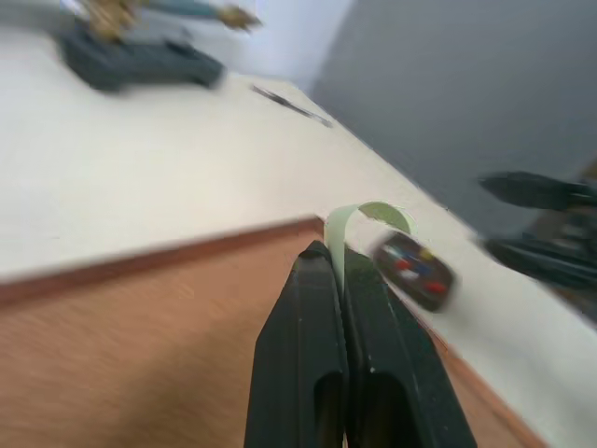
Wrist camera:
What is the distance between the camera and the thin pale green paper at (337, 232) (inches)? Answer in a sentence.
The estimated depth of the thin pale green paper at (337, 232) from the camera is 3.9in.
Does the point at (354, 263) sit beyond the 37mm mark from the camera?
yes
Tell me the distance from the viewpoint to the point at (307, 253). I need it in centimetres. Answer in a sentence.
In this image, the depth of the point at (307, 253) is roughly 8.9cm.
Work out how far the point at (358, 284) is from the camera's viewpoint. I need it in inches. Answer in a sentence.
In this image, the depth of the point at (358, 284) is roughly 2.9in.
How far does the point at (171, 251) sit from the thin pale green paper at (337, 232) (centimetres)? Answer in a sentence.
The actual distance between the thin pale green paper at (337, 232) and the point at (171, 251) is close to 18.4cm.
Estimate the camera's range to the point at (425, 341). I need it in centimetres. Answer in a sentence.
The distance from the camera to the point at (425, 341) is 6.5cm.
